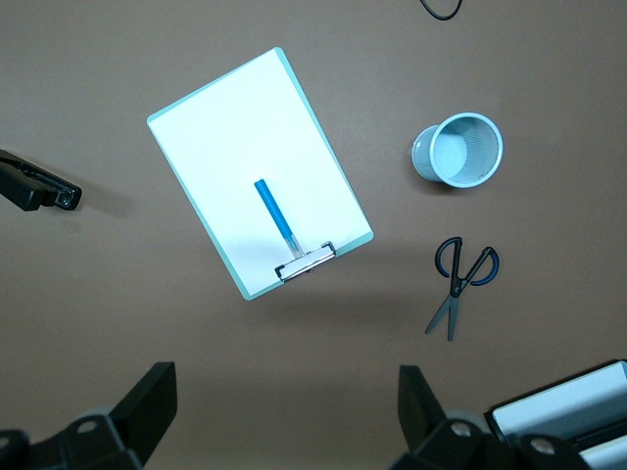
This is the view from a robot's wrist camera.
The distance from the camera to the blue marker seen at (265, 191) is 55.2 cm.
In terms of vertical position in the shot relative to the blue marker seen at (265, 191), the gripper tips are further down.
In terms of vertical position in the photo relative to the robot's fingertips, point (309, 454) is further down.
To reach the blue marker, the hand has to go left.
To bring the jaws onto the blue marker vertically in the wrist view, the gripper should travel 8.0 cm up.
